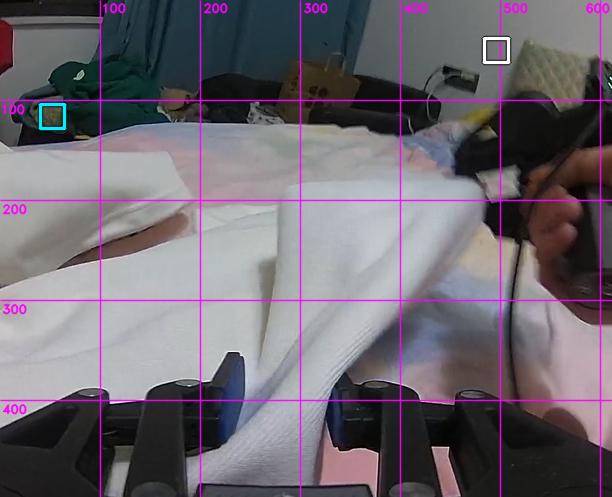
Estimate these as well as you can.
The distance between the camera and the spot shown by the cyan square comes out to one hundred twenty-seven centimetres.
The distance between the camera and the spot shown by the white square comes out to one hundred seventy centimetres.
